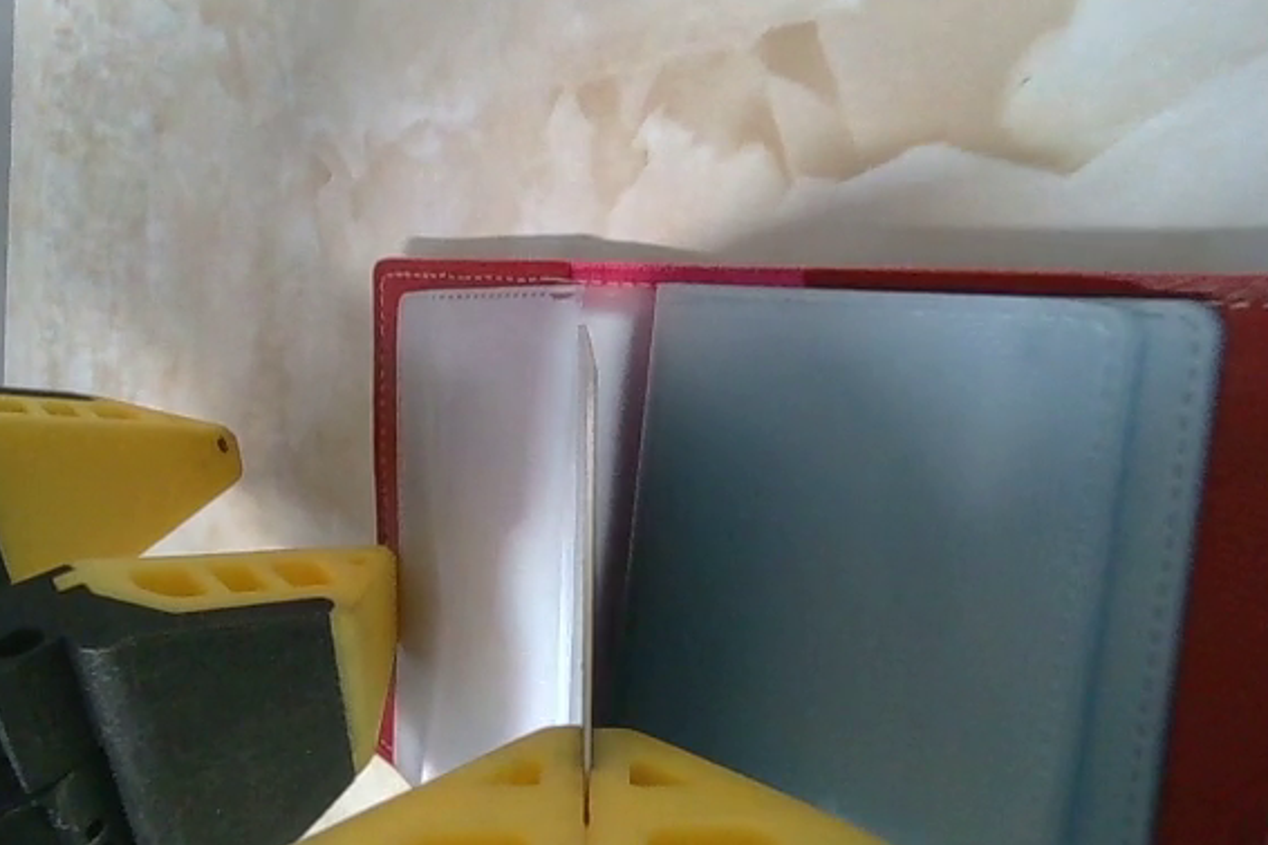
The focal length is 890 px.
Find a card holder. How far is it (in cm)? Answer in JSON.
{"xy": [915, 509], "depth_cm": 8.9}
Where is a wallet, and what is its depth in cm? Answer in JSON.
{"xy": [951, 572], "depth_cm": 8.7}
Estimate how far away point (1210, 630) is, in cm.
7.6
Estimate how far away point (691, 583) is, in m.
0.113
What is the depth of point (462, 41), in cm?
16.7
